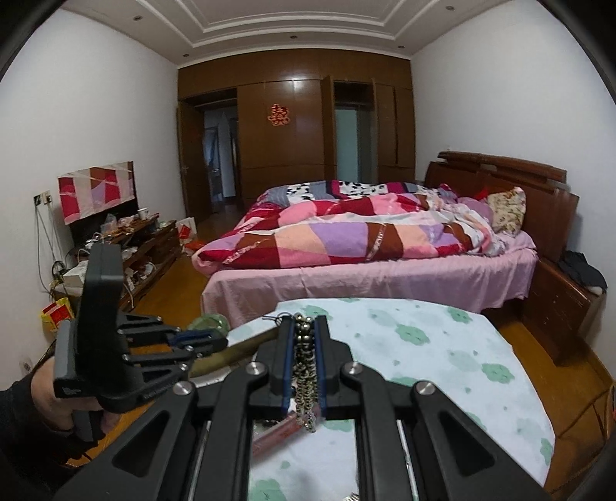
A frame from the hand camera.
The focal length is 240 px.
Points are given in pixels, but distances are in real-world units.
The distance of the point at (x=336, y=72) from the point at (x=212, y=230) is about 297 centimetres.
The point at (x=102, y=321) appears at a camera distance of 10 centimetres.
The estimated distance from the point at (x=435, y=342) to the point at (x=102, y=321) is 46 centimetres.
The point at (x=367, y=101) lies at a distance from the point at (x=253, y=310) of about 353 centimetres.
